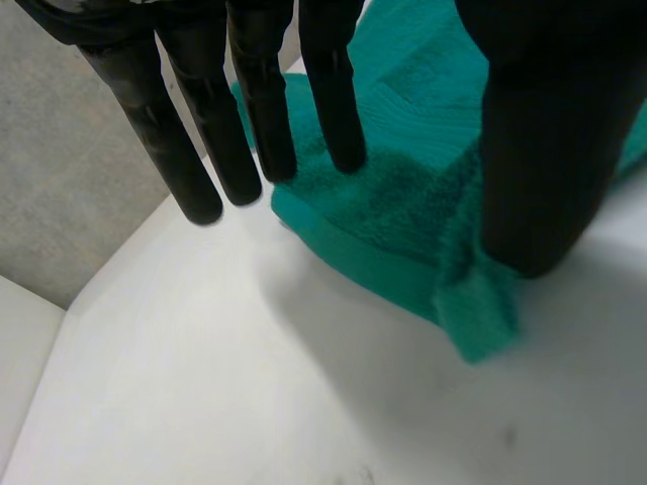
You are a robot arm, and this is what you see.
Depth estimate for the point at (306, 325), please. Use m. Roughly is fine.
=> approximately 0.17 metres
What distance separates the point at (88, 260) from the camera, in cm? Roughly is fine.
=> approximately 60 centimetres
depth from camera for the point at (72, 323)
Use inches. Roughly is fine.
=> approximately 19 inches
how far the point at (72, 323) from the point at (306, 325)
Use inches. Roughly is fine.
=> approximately 18 inches
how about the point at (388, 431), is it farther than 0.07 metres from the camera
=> yes
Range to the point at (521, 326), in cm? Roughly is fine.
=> approximately 11 centimetres
